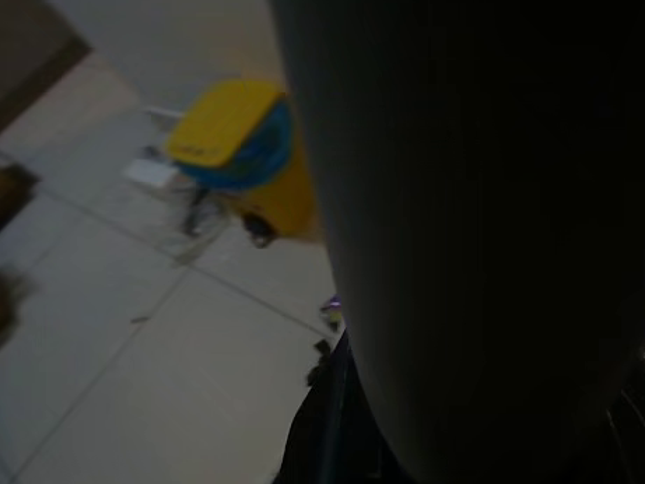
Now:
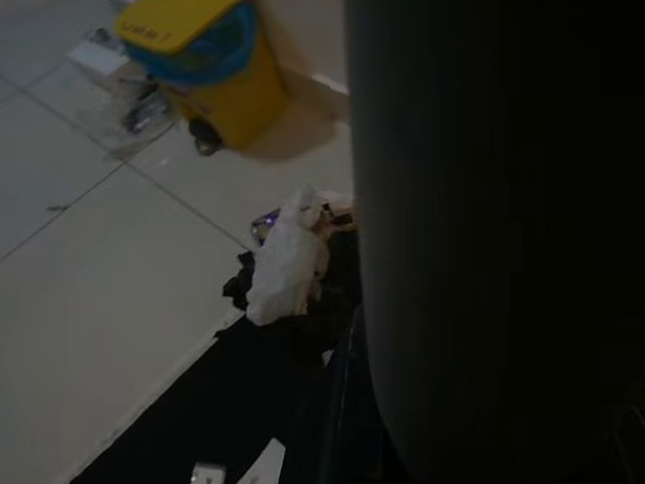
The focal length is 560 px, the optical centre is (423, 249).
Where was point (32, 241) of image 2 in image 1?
[116, 354]
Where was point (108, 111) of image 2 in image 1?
[168, 221]
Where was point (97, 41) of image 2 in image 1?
[146, 157]
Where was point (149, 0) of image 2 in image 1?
[194, 116]
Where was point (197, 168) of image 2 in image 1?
[257, 259]
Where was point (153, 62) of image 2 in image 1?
[204, 175]
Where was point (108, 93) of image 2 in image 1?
[164, 202]
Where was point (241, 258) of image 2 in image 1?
[318, 346]
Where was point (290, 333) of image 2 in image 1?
hidden
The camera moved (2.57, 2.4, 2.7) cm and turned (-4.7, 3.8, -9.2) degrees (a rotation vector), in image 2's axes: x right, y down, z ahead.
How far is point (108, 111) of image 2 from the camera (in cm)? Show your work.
In image 1: (168, 221)
Lens distortion: small
Corrected for the turn = (168, 221) rotated by (4.7, -3.8, 9.2) degrees = (131, 128)
Parallax in x = 131 - 108 = 23 px
Pixels from centre = 131 - 423 = -292 px
Depth = (focal length * move right - pixels from centre * move ahead) / parallax = (560 * 2.57 - (-292) * 2.7) / 23 = (1439.2 - (-788.4)) / 23 = 2227.6 / 23 = 96.9 cm
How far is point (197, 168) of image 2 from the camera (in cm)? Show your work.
In image 1: (257, 259)
Lens distortion: small
Corrected for the turn = (257, 259) rotated by (4.7, -3.8, 9.2) degrees = (219, 182)
Parallax in x = 219 - 197 = 22 px
Pixels from centre = 219 - 423 = -204 px
Depth = (focal length * move right - pixels from centre * move ahead) / parallax = (560 * 2.57 - (-204) * 2.7) / 22 = (1439.2 - (-550.8)) / 22 = 1990 / 22 = 90.5 cm
